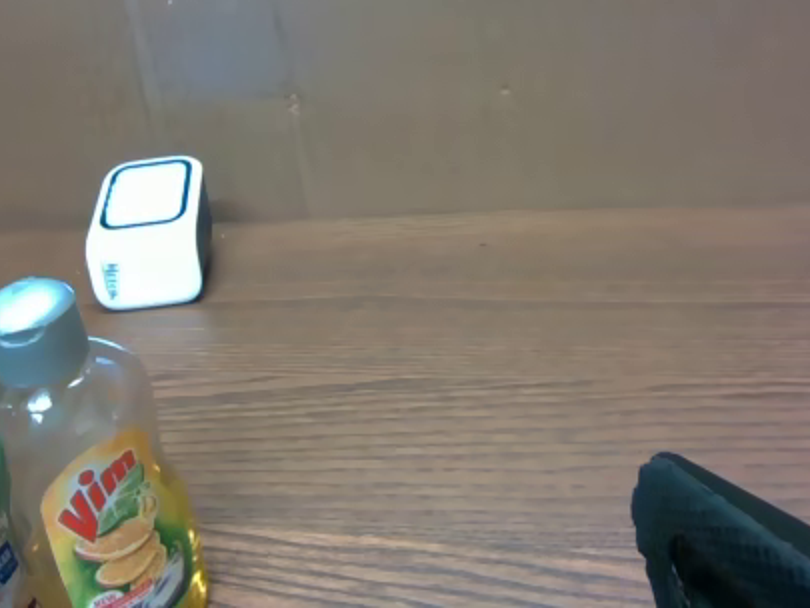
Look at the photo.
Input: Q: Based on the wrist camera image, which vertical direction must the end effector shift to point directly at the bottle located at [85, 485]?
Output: down
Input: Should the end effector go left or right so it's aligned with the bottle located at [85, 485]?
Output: left
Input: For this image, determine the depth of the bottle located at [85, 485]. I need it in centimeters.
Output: 22.1 centimeters
